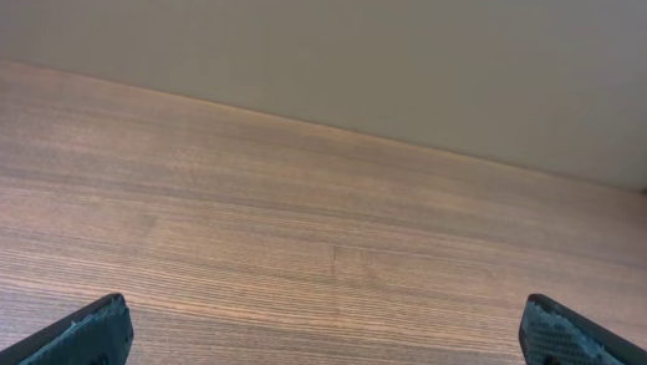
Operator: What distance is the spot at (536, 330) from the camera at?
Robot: 8.9 cm
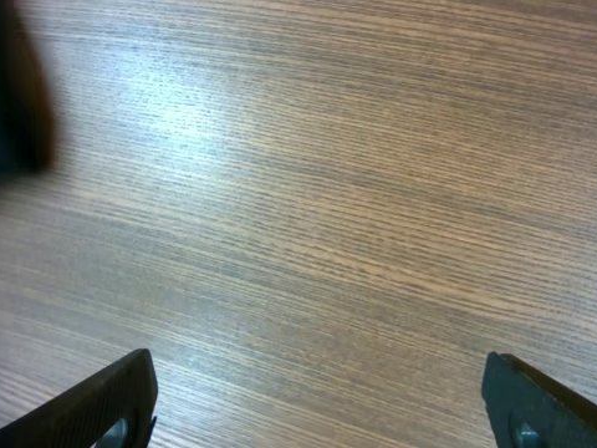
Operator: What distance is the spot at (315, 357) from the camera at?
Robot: 23.1 cm
